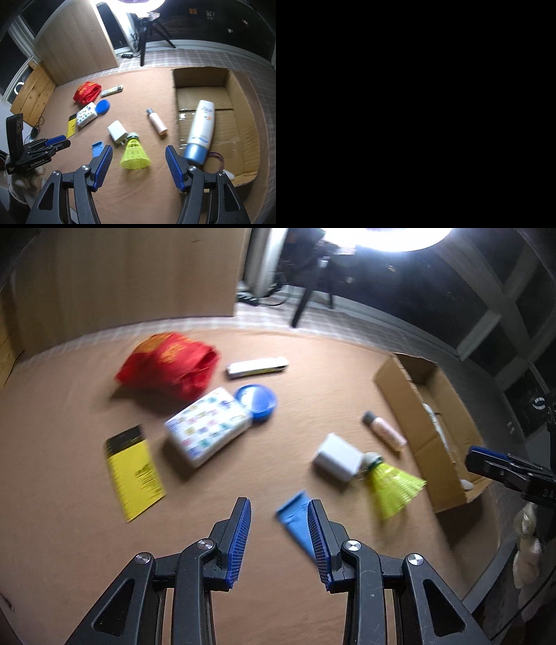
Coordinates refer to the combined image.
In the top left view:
Operator: how wide is the blue cap at (102, 107), more than 2 cm? True or false?
Robot: true
Operator: Camera-to-blue cap at (102, 107) range, in centimeters? Use a full sentence.
Robot: Seen from the camera, the blue cap at (102, 107) lies at a depth of 29.4 cm.
Operator: What's the distance to the shuttlecock at (135, 153) from the camera position, in centimeters? Use a full sentence.
Robot: Seen from the camera, the shuttlecock at (135, 153) lies at a depth of 17.1 cm.
